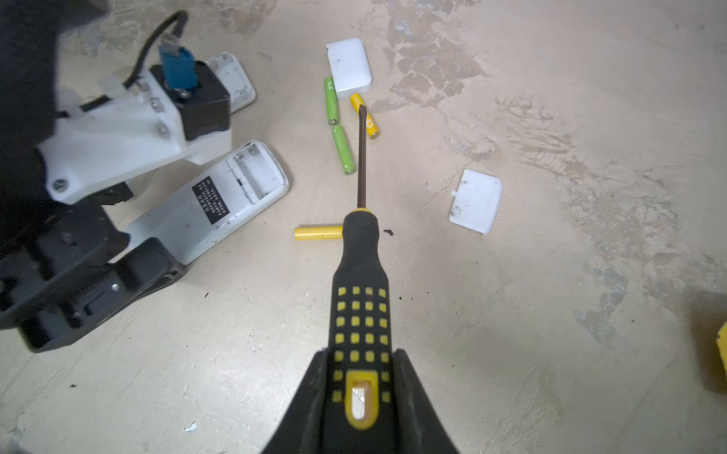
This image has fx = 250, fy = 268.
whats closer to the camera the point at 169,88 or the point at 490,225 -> The point at 169,88.
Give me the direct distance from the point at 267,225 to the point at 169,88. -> 11.7 cm.
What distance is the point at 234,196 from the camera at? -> 21.1 cm.
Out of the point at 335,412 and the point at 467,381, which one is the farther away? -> The point at 467,381.
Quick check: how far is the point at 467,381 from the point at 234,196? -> 22.8 cm.
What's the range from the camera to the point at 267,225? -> 22.4 cm.
